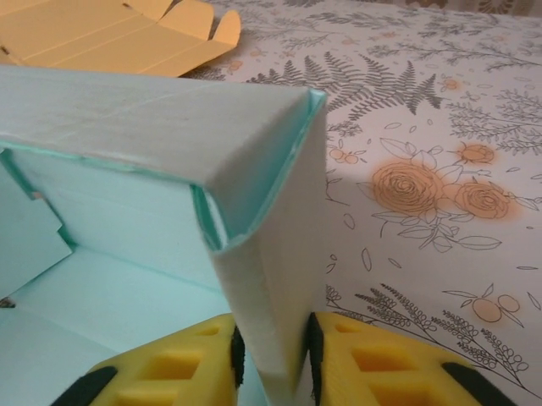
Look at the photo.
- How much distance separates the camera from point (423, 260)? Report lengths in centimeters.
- about 16.4 centimeters
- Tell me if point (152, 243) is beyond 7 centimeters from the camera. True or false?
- true
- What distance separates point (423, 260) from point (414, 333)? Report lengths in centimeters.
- about 3.8 centimeters
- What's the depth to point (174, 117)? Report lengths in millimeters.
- about 64 millimeters
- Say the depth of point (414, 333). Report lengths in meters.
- about 0.142 meters
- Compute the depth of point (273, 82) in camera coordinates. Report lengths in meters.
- about 0.279 meters
